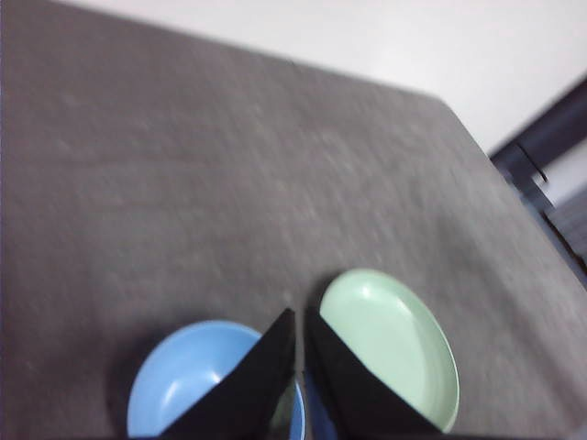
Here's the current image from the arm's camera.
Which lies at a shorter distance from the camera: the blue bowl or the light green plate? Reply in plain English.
That's the blue bowl.

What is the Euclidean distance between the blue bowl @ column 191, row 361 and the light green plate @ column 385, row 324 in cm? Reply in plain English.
About 25.9 centimetres apart.

